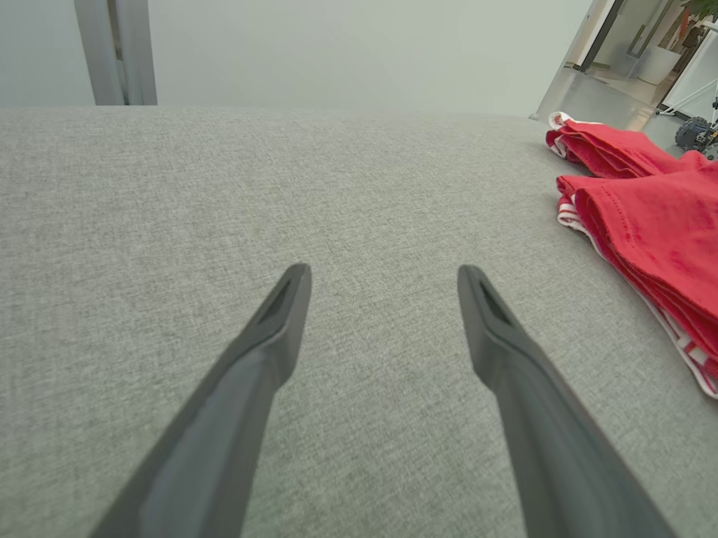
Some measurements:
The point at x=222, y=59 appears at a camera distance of 526 millimetres.
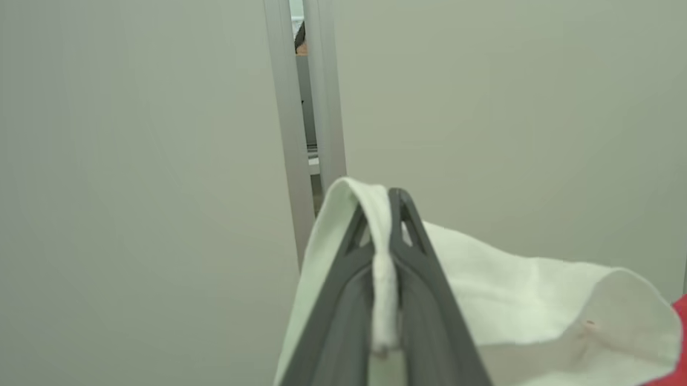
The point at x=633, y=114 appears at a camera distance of 584 millimetres.
